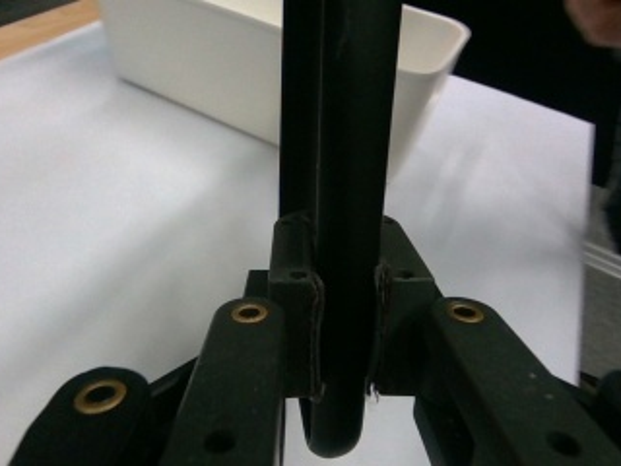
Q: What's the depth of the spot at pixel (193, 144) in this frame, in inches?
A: 12.5 in
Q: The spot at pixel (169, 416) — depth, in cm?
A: 6.6 cm
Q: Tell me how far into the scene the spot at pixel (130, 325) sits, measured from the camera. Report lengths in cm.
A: 21.1 cm
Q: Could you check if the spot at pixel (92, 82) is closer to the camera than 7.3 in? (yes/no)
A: no
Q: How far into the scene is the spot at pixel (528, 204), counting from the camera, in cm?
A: 33.1 cm
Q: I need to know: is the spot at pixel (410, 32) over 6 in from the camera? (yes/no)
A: yes
